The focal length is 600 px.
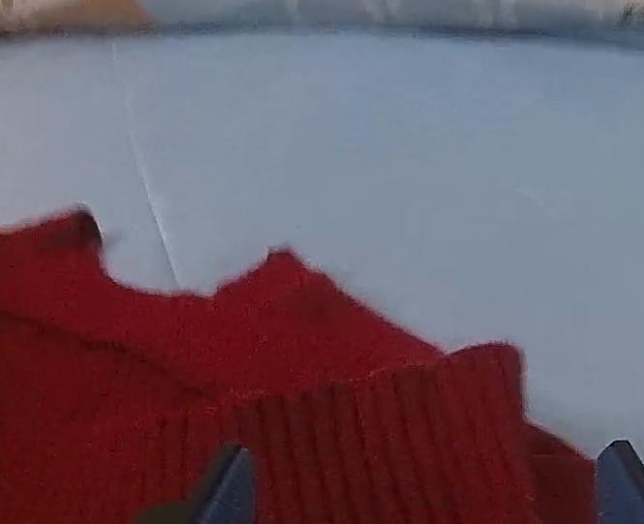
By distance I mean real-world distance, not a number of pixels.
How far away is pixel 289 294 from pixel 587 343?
0.410ft

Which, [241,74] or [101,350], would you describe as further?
[241,74]

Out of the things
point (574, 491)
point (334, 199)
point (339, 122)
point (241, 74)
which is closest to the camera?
point (574, 491)

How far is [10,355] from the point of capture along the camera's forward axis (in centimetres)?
24.4

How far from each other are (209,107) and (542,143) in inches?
9.86

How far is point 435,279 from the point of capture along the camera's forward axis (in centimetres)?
26.6

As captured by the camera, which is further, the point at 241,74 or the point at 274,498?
the point at 241,74

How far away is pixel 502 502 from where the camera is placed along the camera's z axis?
0.512 ft

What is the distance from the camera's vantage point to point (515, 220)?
291 mm

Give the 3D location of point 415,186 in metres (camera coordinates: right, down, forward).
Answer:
(0.051, -0.042, 0.325)

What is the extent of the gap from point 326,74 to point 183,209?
0.190 meters

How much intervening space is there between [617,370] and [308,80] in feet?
1.098

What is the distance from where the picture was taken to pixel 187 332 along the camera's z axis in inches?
9.63

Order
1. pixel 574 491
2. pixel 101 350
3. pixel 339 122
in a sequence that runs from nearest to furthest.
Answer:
pixel 574 491 < pixel 101 350 < pixel 339 122

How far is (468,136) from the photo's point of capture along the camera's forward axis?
14.16 inches

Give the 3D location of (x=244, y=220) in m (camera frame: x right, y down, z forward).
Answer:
(-0.042, -0.023, 0.324)

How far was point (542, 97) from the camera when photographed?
39.1 centimetres

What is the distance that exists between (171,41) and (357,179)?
0.380 metres

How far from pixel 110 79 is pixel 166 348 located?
408mm

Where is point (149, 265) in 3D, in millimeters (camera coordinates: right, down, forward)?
(-91, 1, 306)

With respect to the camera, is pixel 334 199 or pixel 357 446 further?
pixel 334 199

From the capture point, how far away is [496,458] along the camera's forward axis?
16.5 centimetres

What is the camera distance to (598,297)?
0.242 metres
